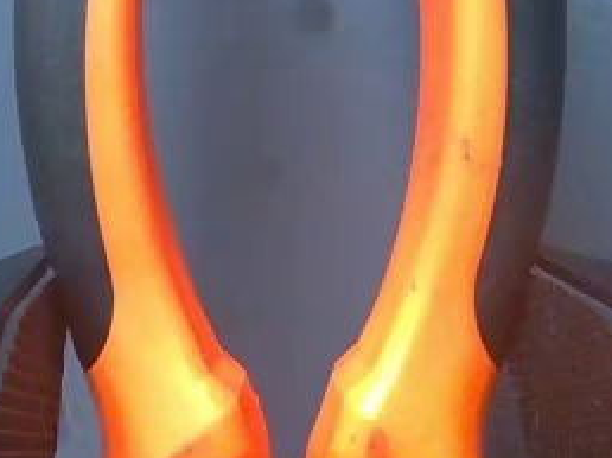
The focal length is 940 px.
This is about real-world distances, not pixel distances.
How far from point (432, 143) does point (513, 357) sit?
0.03 m

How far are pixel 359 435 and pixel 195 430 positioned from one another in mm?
14

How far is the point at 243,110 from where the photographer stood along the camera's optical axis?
0.430 feet

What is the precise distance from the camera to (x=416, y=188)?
0.09 meters

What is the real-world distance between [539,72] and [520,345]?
27mm

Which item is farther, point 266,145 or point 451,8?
point 266,145

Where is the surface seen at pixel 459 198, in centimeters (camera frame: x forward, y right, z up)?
(8.2, 1.3, 0.3)

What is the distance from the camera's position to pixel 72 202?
0.08 m

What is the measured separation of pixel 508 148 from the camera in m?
0.08

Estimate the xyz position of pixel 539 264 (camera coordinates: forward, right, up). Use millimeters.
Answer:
(90, 21, -3)

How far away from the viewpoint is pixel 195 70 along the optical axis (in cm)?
13.1

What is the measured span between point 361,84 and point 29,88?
0.192ft

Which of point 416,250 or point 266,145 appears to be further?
point 266,145

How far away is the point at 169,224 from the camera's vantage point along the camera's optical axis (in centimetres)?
8.6

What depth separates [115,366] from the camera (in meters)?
0.08

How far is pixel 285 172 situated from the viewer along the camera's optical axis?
132 mm

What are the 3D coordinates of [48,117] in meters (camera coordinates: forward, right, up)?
(0.079, -0.022, 0.010)

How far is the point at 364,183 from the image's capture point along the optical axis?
0.13m
